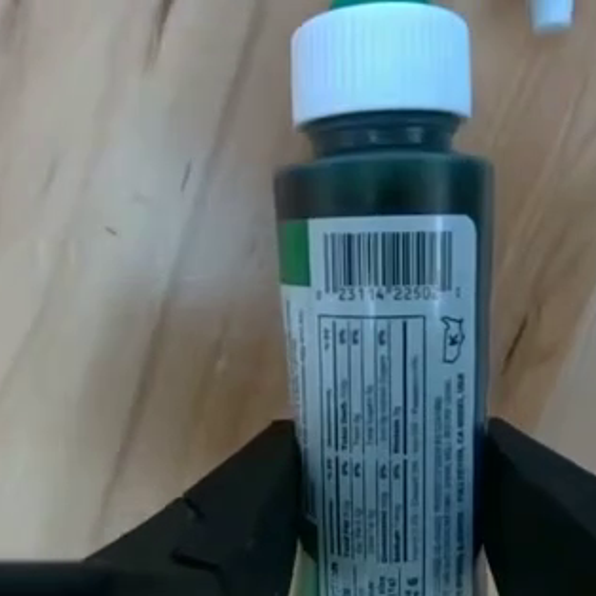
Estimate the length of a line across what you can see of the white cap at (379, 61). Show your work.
Real size ≈ 2.5 cm
Edges: (292, 65), (469, 57)
Size in pixels = √((469 − 292)² + (65 − 57)²) = 177 px
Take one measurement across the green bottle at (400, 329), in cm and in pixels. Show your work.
Real size ≈ 2.9 cm
Edges: (287, 329), (486, 329)
Size in pixels = 486 − 287 = 199 px
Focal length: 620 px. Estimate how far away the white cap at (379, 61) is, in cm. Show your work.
Depth = focal length × real size ÷ size in pixels = 620 × 2.5 ÷ 177 = 8.8 cm
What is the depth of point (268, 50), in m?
0.110
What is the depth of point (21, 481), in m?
0.125
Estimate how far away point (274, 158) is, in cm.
11.3
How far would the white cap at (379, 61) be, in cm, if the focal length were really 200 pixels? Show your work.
Depth = focal length × real size ÷ size in pixels = 200 × 2.5 ÷ 177 = 2.8 cm
